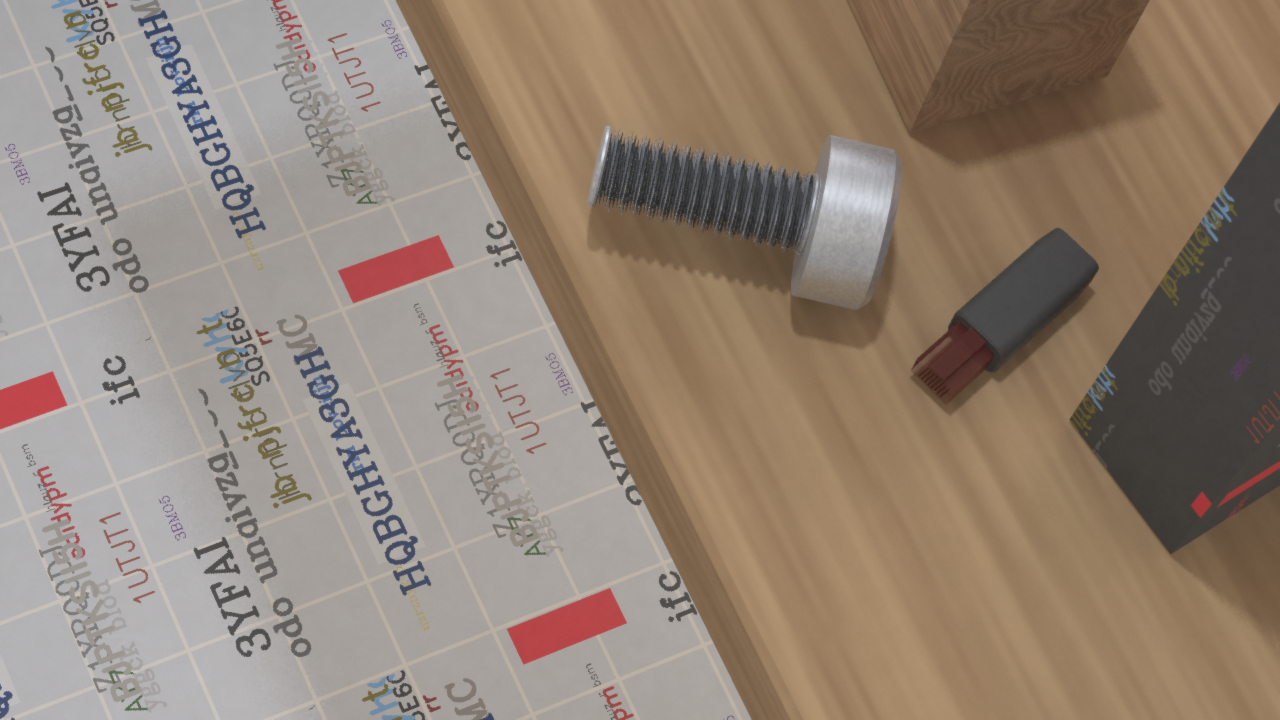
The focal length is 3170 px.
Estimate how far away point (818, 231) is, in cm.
71.4
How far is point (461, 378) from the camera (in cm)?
163.3
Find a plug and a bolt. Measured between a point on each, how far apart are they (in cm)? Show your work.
Plug: at (1007, 314), depth ≈ 73.6 cm
Bolt: at (771, 205), depth ≈ 72.4 cm
Gap across the image ≈ 6.1 cm
Depth gap = 73.6 − 72.4 = 1.2 cm
Straight-line distance = √(gap across the image² + depth gap²) = √(6.1² + 1.2²) = 6.2 cm
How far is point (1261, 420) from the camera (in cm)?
66.6
